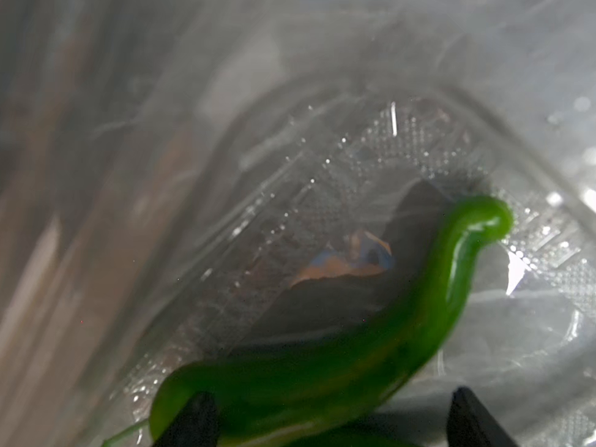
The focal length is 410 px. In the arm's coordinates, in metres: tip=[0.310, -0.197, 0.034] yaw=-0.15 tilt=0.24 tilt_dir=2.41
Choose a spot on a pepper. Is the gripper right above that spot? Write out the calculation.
Pepper: at (294, 392)
Going straight down, the gripper lands at: (342, 390)
Error right in the image ~ -0.012 m
Error up in the image ~ -0.001 m
Image right, in the arm's axes = (cos(yaw), sin(yaw)) = (cos(-0.15), sin(-0.15)) = (0.989, -0.149)
Image up, in the arm's axes = (-sin(yaw), cos(yaw)) = (0.149, 0.989)
Move = error right * image right + error up * image up = -0.012 * (0.989, -0.149) + (-0.001) * (0.149, 0.989) = (-0.012, 0.001) m
Target = tip + move = (0.310, -0.197) + (-0.012, 0.001) = (0.298, -0.196) m
Distance to move = sqrt((-0.012)**2 + 0.001**2) = 0.012 m
Lined up (within 0.02 m)? 0.012 < 0.02, so yes
